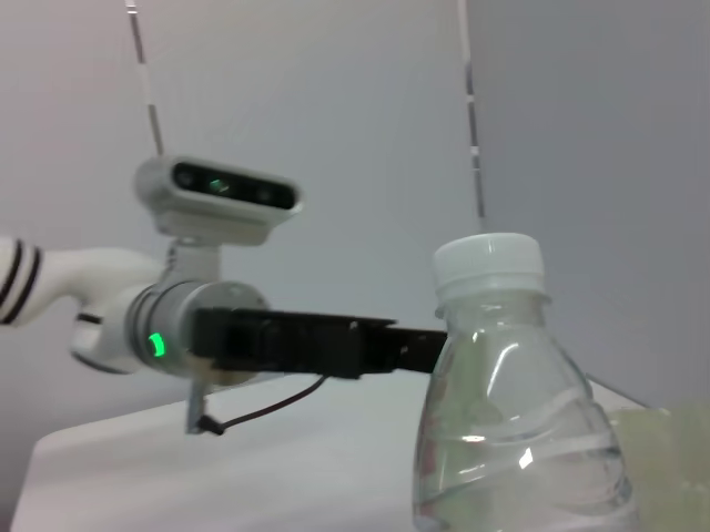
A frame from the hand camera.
### Calculate the distance from pixel [618, 126] to pixel [509, 155]. (Unit: meters)
About 0.204 metres

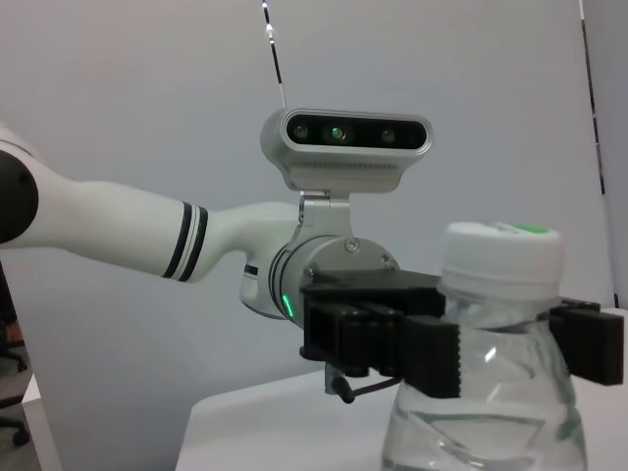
### Calculate the distance from pixel [192, 147] to pixel [600, 298]. (Unit: meters)
About 0.598 metres

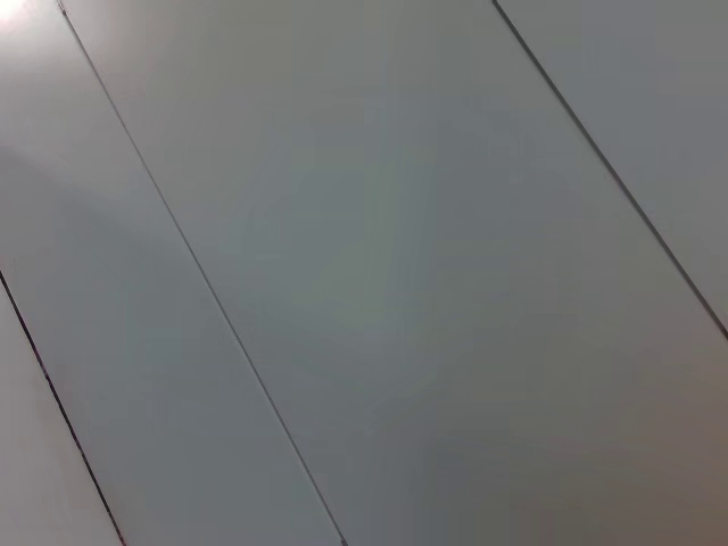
### Calculate the distance from pixel [536, 217] to pixel [468, 34]. (Unit: meters)
About 0.144 metres

